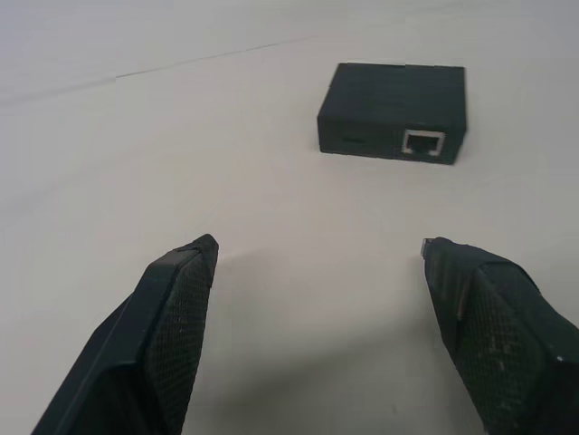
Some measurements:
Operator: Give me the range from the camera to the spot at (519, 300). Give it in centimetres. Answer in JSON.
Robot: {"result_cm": 6.2}
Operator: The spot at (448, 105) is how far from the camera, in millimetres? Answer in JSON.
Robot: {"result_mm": 141}
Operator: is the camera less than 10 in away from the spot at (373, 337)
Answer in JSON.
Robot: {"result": true}
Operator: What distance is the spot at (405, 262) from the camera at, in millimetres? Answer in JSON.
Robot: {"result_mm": 120}
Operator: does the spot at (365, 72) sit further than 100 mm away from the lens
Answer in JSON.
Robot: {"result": true}
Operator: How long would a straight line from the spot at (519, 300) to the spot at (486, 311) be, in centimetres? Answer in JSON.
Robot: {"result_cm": 0.7}
